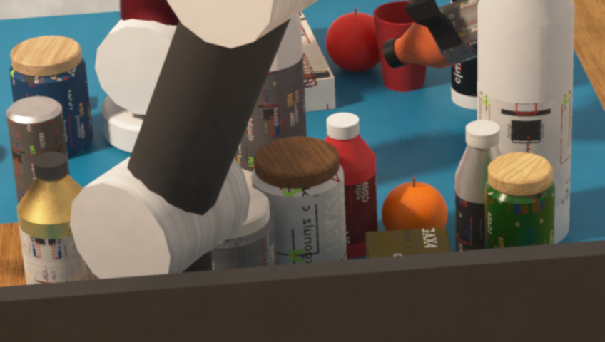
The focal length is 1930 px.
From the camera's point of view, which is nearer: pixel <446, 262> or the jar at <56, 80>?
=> Pixel <446, 262>
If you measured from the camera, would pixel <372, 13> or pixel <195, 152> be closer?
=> Pixel <195, 152>
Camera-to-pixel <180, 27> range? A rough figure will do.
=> 5 feet
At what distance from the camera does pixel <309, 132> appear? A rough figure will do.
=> 7 feet
